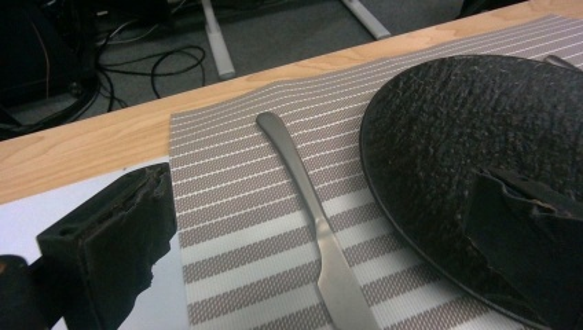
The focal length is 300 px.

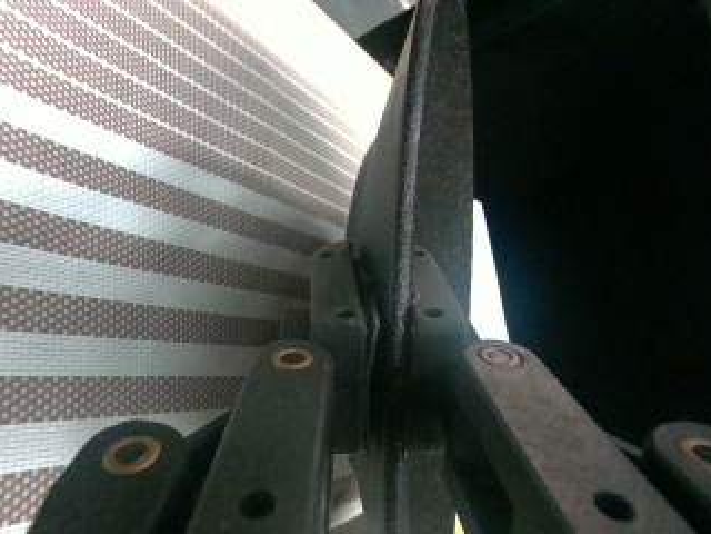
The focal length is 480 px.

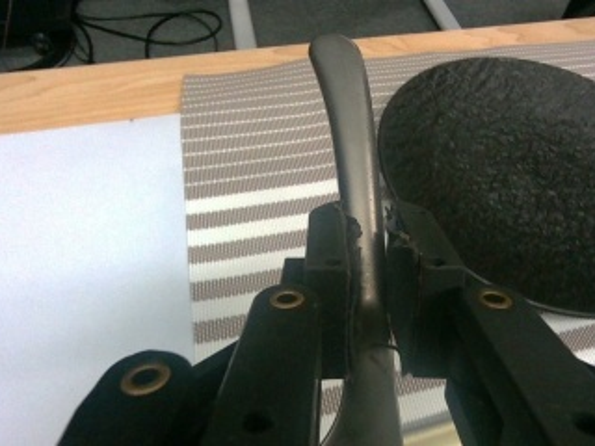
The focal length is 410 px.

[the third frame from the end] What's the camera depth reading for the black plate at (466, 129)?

21.5 centimeters

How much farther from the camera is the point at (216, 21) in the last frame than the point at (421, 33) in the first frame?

113.7 centimeters

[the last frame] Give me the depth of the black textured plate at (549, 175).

25.3 centimeters

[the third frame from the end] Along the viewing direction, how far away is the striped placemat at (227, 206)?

19.8 centimeters

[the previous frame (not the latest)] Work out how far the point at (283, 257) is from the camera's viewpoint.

21.7 centimeters

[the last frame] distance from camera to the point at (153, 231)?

24.0 centimeters

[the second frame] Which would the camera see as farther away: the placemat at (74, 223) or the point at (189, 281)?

The point at (189, 281)

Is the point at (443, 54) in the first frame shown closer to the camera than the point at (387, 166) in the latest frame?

No

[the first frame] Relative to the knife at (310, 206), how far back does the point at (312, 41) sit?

124.8 centimeters

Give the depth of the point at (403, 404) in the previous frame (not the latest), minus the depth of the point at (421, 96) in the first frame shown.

-14.8 centimeters

